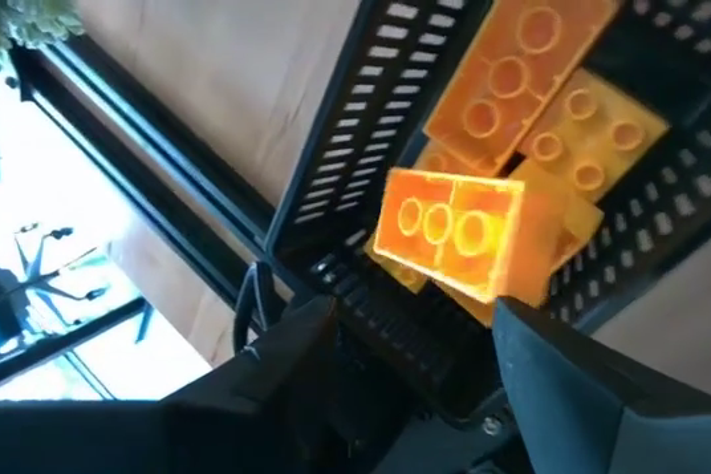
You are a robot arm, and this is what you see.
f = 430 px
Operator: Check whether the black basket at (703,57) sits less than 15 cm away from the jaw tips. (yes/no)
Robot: yes
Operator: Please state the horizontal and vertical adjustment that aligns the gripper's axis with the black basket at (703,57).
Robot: right 8.3 cm / up 6.4 cm
